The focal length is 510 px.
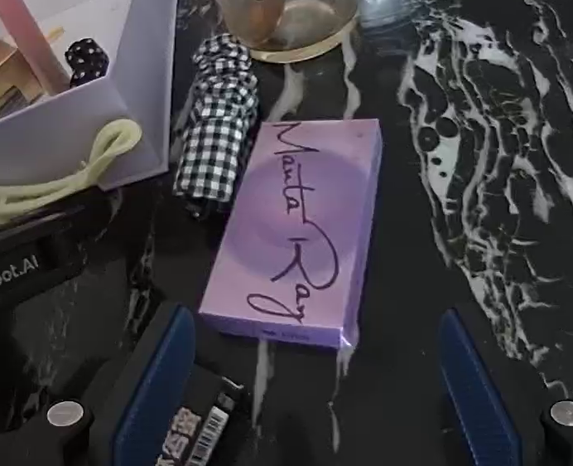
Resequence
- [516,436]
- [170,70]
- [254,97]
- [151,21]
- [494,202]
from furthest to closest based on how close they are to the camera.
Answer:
1. [170,70]
2. [151,21]
3. [254,97]
4. [494,202]
5. [516,436]

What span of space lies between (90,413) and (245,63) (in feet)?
0.60

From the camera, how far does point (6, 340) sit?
0.20 metres

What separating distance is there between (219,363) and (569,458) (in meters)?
0.13

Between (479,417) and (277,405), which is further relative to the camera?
(277,405)

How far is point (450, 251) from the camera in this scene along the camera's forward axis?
0.17 m

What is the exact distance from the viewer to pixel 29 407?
182 millimetres

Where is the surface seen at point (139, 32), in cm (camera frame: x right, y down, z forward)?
(-7.5, -9.8, 23.4)

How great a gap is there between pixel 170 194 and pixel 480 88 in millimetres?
149

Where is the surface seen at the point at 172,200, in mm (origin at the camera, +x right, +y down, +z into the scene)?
(-51, -14, 222)

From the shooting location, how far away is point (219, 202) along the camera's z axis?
19.9 centimetres

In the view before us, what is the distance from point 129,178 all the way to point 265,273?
100 millimetres

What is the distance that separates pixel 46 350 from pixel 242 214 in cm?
10.3

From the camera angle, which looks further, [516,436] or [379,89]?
[379,89]

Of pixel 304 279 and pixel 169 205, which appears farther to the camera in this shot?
pixel 169 205

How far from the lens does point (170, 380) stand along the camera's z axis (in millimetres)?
102

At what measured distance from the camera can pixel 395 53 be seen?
9.45 inches

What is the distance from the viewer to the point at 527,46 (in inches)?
8.68

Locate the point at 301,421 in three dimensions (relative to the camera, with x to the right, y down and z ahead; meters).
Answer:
(0.004, 0.061, 0.156)

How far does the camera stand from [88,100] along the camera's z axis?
7.65 inches

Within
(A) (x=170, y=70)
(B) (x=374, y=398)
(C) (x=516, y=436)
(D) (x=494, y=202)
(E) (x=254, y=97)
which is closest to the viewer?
(C) (x=516, y=436)

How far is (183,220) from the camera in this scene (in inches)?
8.42

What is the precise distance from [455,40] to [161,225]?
0.555 feet
